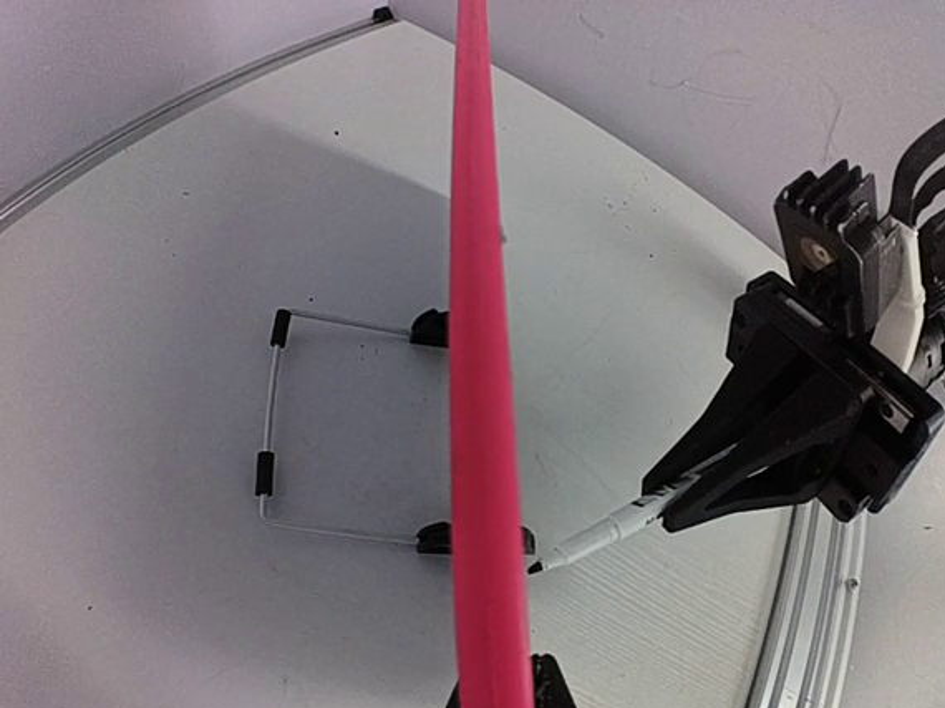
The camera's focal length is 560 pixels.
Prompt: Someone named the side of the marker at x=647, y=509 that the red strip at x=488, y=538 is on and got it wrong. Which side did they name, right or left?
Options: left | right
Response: right

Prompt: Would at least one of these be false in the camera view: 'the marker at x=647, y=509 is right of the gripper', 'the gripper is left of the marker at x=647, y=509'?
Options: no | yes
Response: no

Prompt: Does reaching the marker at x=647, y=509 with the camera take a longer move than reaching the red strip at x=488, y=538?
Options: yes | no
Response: yes

